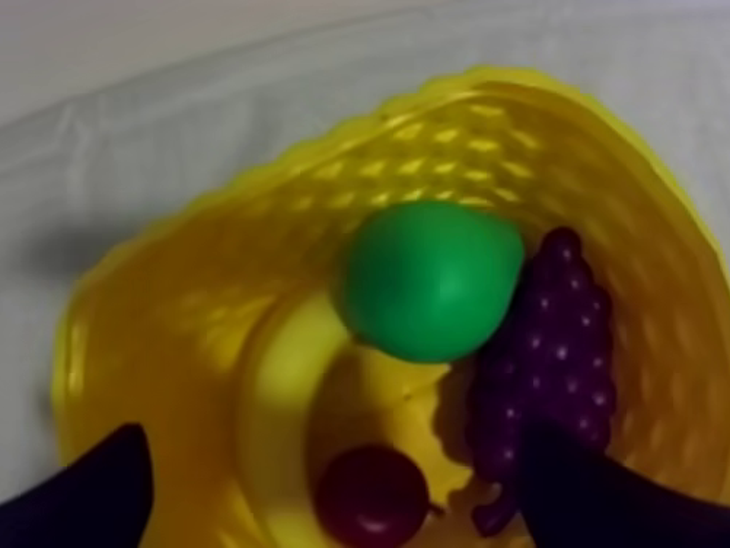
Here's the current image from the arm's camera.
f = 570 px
In this image, which is closer: the spot at pixel x=91, y=229 or the banana at x=277, y=394?
[A] the banana at x=277, y=394
[B] the spot at pixel x=91, y=229
[A]

In this image, which is closer: the spot at pixel x=557, y=41 or the spot at pixel x=185, y=312?
[A] the spot at pixel x=185, y=312
[B] the spot at pixel x=557, y=41
[A]

In this image, which is closer: the small red fruit at x=373, y=496 or the spot at pixel x=659, y=249?
[A] the small red fruit at x=373, y=496
[B] the spot at pixel x=659, y=249
[B]

In this image, which is closer: the spot at pixel x=408, y=401 or the pear at x=430, y=280?
[A] the pear at x=430, y=280
[B] the spot at pixel x=408, y=401
[A]

In this image, which is closer: the spot at pixel x=93, y=67 or the spot at pixel x=711, y=343?
[A] the spot at pixel x=93, y=67
[B] the spot at pixel x=711, y=343
[B]

If you measured straight from the spot at pixel x=91, y=229 to the banana at x=277, y=394 with a ruler, what would you get?
[A] 0.147m
[B] 0.073m
[A]

